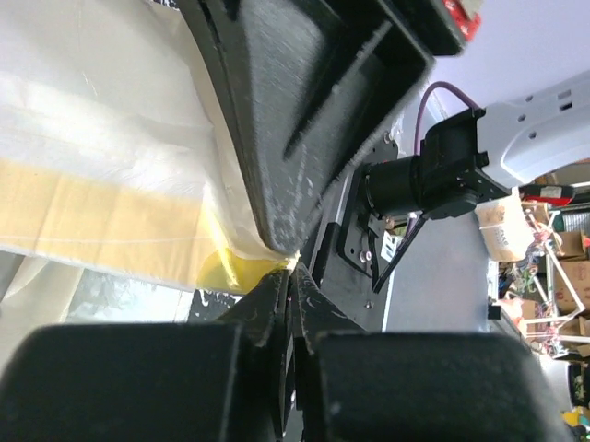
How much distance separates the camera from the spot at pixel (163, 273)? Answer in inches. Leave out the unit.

4.7

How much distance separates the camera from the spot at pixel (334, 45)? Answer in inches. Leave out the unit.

4.2

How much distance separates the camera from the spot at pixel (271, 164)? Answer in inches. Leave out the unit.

4.3

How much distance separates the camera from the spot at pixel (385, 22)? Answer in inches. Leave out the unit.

3.9

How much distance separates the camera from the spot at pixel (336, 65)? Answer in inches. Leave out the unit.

4.2

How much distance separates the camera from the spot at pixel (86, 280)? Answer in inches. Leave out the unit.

7.9

